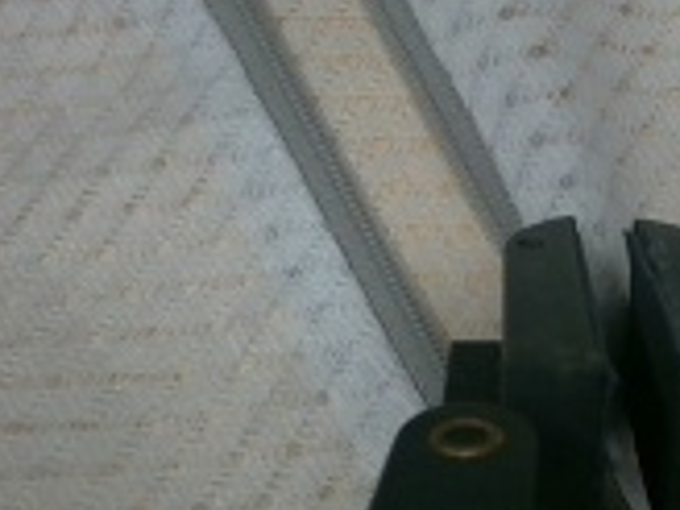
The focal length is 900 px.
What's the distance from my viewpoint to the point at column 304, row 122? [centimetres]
Looks like 12.7 centimetres.
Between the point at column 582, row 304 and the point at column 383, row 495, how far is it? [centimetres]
I get 2.8 centimetres.
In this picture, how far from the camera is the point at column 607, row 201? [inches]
Roughly 3.8 inches from the viewpoint.
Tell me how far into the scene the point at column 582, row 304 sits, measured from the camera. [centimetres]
It's roughly 8.1 centimetres from the lens.
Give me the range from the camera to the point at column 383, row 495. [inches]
2.5 inches, roughly.
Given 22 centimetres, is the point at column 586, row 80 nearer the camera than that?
yes
